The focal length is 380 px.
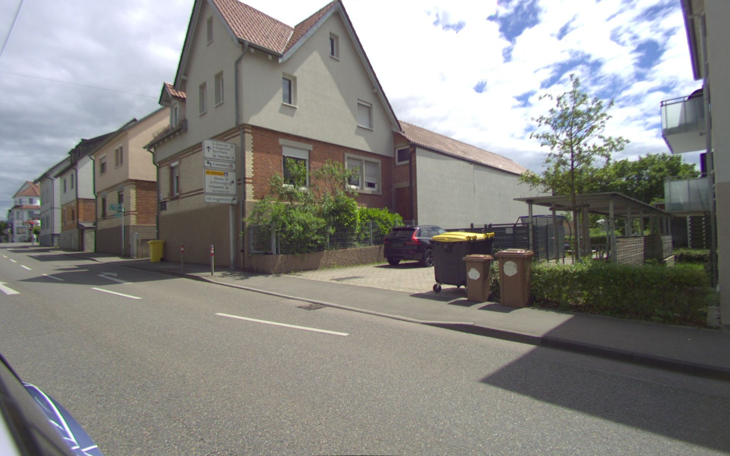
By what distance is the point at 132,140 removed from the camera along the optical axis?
78.2 ft

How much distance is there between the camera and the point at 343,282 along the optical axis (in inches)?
407

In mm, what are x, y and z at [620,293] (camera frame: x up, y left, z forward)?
(-1078, -4362, 6341)

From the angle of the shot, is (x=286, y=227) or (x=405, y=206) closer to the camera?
(x=286, y=227)

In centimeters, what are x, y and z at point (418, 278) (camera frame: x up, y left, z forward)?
(-144, -172, 1096)

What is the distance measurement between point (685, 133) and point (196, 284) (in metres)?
18.0

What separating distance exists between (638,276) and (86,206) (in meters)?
40.8

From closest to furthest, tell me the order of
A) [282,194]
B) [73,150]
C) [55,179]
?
1. [282,194]
2. [73,150]
3. [55,179]

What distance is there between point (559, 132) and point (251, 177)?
10.3 meters

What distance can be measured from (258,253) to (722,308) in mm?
11854

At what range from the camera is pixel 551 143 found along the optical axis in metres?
8.90

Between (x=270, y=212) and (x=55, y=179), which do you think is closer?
(x=270, y=212)

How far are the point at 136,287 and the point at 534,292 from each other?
9.86 metres

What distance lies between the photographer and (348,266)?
1484 cm

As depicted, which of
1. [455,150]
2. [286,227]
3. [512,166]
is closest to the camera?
[286,227]

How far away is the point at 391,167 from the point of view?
67.1 ft

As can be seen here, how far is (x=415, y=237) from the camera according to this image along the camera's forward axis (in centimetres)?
1452

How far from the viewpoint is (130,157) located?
934 inches

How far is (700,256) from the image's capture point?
19.1 m

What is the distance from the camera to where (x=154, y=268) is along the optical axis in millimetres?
14983

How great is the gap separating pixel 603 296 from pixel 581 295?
514 millimetres

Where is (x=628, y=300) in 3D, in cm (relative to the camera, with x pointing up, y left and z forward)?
(-118, -447, 631)

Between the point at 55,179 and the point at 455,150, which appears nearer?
the point at 455,150
